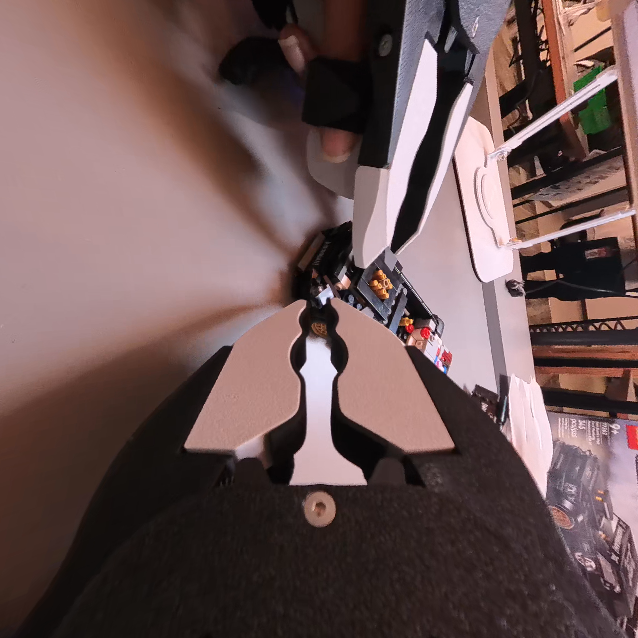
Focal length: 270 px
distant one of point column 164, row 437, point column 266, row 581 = point column 164, row 437
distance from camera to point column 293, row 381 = 8.1 centimeters
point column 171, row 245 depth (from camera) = 12.3 centimeters
